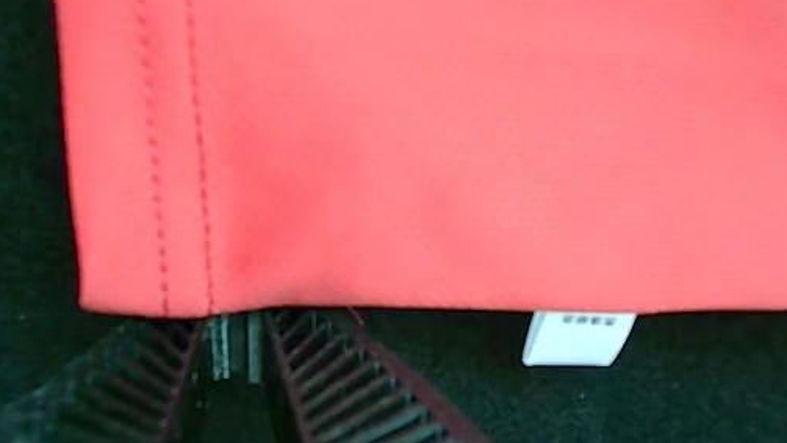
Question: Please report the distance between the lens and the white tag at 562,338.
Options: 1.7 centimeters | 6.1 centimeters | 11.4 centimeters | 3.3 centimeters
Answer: 11.4 centimeters

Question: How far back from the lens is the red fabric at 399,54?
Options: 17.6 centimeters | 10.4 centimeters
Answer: 10.4 centimeters

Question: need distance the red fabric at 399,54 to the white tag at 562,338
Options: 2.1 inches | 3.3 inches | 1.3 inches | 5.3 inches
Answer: 2.1 inches

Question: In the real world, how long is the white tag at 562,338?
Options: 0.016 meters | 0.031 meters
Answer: 0.016 meters

